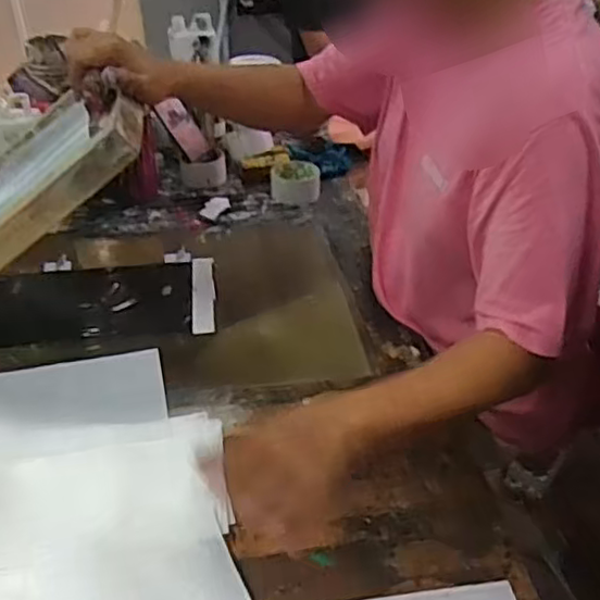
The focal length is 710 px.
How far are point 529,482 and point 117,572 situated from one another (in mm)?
1265

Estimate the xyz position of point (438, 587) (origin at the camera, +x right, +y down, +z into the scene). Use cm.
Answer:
(12.5, 25.9, 63.3)

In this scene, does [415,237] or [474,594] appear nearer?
[474,594]

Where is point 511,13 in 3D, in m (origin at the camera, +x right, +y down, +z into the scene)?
(0.246, -0.333, 0.827)

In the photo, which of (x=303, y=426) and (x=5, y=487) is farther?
(x=5, y=487)

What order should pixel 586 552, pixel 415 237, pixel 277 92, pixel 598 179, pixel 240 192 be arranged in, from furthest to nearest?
pixel 586 552 > pixel 240 192 > pixel 277 92 > pixel 415 237 > pixel 598 179

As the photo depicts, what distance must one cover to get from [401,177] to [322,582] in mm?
523

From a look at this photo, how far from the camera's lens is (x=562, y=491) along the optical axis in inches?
62.35

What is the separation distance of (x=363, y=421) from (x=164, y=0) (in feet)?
7.009

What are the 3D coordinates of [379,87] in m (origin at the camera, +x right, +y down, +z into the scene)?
(0.118, -0.313, 1.049)

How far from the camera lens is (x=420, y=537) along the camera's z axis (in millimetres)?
675

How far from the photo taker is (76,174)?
75.2cm

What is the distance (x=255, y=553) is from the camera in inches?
26.02

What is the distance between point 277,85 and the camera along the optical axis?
1011 millimetres

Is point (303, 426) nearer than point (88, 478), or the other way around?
point (303, 426)

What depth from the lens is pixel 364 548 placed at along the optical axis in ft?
2.182

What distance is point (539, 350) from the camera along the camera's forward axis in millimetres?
716

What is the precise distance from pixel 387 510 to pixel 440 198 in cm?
36.6

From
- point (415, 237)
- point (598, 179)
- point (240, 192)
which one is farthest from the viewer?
point (240, 192)

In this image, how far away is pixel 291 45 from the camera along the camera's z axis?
2.773 meters

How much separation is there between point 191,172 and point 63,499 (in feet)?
2.460

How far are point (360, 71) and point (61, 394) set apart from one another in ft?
1.991

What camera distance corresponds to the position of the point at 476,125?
2.678ft
